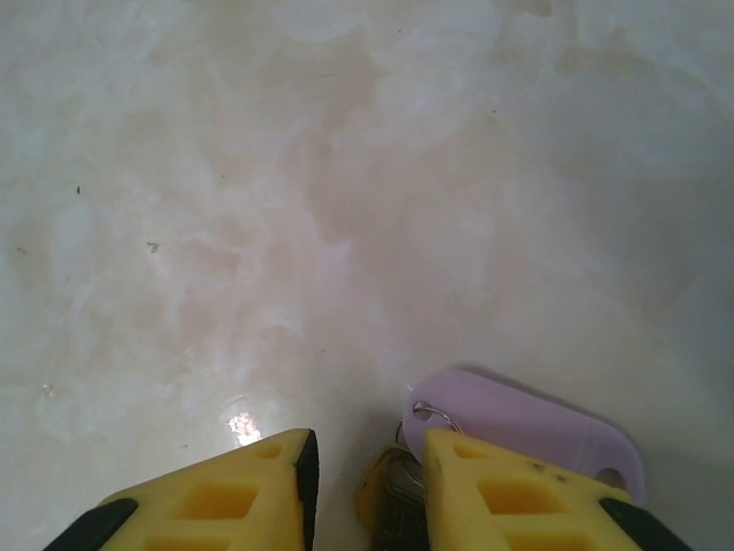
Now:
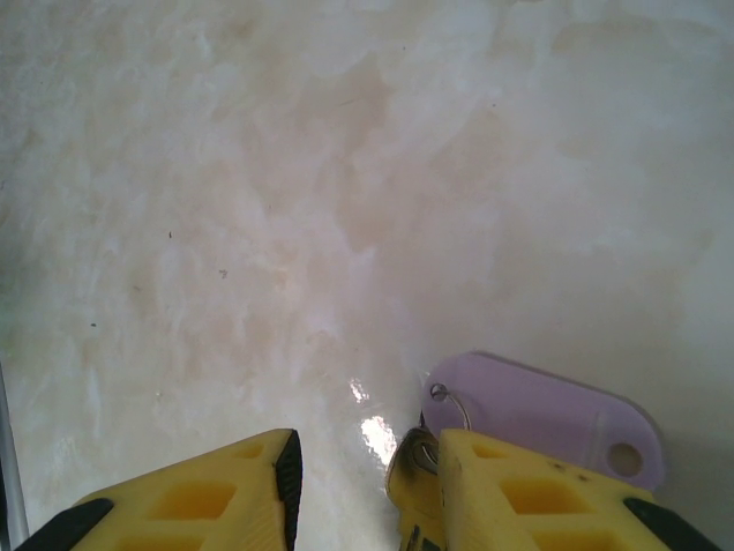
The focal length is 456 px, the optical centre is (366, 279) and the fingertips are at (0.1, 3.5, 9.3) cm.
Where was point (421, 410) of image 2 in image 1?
[399, 425]
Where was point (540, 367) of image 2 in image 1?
[529, 386]
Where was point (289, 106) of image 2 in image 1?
[254, 65]
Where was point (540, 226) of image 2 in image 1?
[533, 243]
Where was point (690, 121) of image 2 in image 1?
[680, 165]
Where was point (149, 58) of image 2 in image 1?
out of view
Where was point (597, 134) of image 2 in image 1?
[594, 160]
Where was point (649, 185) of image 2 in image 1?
[639, 218]
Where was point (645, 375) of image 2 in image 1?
[631, 400]
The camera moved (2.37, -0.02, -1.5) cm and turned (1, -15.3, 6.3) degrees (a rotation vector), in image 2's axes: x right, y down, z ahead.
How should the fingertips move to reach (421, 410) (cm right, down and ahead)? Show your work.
Same point in image 1: (399, 425)
Lens distortion: small
With the camera's turn undone = (399, 425) rotated by (-1, 15.3, -6.3) degrees = (545, 432)
Parallax in x = 545 − 421 = 124 px
Pixels from centre = 545 − 366 = 179 px
Depth = (focal length × move right − pixels from centre × move ahead) ÷ parallax = (456 × 2.37 − 179 × (-1.5)) ÷ 124 = (1080.72 − (-268.5)) ÷ 124 = 1349.22 ÷ 124 = 10.9 cm
Right of the camera = (x − centre x) × depth ÷ focal length = (421 − 366) × 10.9 ÷ 456 = 1.3 cm
Down from the camera = (y − centre y) × depth ÷ focal length = (410 − 279) × 10.9 ÷ 456 = 3.1 cm
Offset = (right, down, depth) − fingertips = (1.3, 3.1, 10.9) − (0.1, 3.5, 9.3) = (1.2, -0.4, 1.6) cm
Between the fingers? no
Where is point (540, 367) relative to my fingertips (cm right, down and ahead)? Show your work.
Same point in image 1: (529, 386)
Lens distortion: small
With the camera's turn undone = (529, 386) rotated by (-1, 15.3, -6.3) degrees = (700, 383)
Parallax in x = 700 − 540 = 160 px
Pixels from centre = 700 − 366 = 334 px
Depth = (focal length × move right − pixels from centre × move ahead) ÷ parallax = (456 × 2.37 − 334 × (-1.5)) ÷ 160 = (1080.72 − (-501)) ÷ 160 = 1581.72 ÷ 160 = 9.9 cm
Right of the camera = (x − centre x) × depth ÷ focal length = (540 − 366) × 9.9 ÷ 456 = 3.8 cm
Down from the camera = (y − centre y) × depth ÷ focal length = (367 − 279) × 9.9 ÷ 456 = 1.9 cm
Offset = (right, down, depth) − fingertips = (3.8, 1.9, 9.9) − (0.1, 3.5, 9.3) = (3.7, -1.6, 0.6) cm
Between the fingers? maybe
